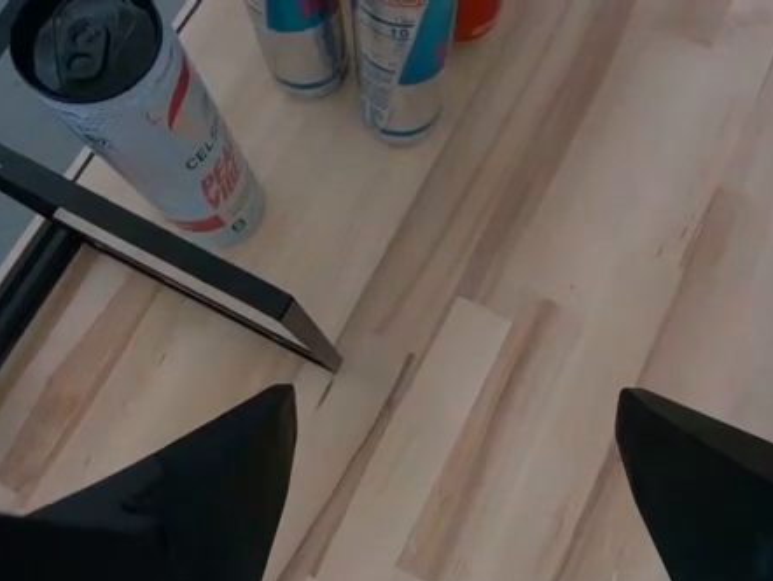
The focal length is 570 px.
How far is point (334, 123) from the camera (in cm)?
36.8
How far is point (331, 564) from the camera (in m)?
0.35
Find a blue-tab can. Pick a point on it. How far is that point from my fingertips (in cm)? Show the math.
Where the fingertips would meet: at (472, 419), depth ≈ 11.0 cm
Blue-tab can: at (305, 77), depth ≈ 34.9 cm
Ahead = object depth − fingertip depth = 34.9 − 11.0 = 23.9 cm
Right of the fingertips ≈ -8.1 cm
Down from the fingertips ≈ -16.9 cm
Distance = √(ahead² + right² + down²) = √(23.9² + (-8.1)² + (-16.9)²) = 30.4 cm
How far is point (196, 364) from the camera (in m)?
0.38
